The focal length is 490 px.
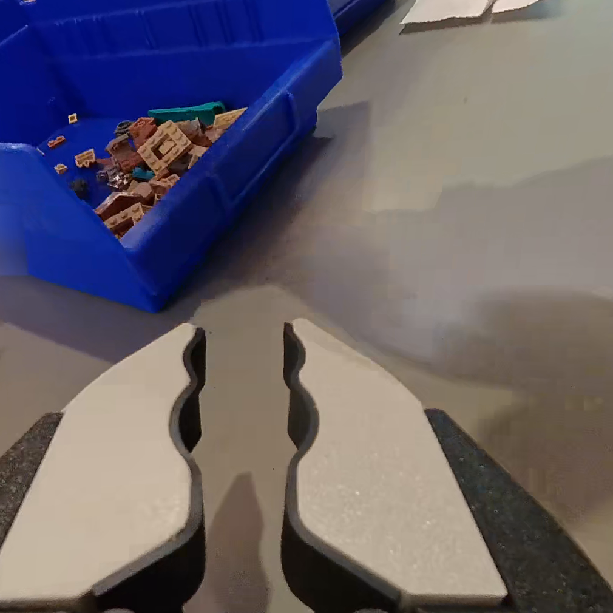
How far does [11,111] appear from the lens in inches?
16.34

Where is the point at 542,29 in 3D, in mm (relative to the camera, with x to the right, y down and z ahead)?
(153, -180, 376)

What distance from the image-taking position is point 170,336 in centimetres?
11.5

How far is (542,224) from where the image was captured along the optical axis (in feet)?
0.80

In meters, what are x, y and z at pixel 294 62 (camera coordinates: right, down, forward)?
(-0.011, -0.152, 0.334)

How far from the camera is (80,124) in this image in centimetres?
45.4

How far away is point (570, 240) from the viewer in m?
0.23

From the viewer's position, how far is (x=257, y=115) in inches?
10.50

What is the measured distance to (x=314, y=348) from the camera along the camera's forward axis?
11.3 cm

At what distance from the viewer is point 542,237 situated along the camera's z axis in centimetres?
23.8

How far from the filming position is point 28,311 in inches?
10.93

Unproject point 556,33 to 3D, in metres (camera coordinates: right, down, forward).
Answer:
(0.158, -0.173, 0.367)
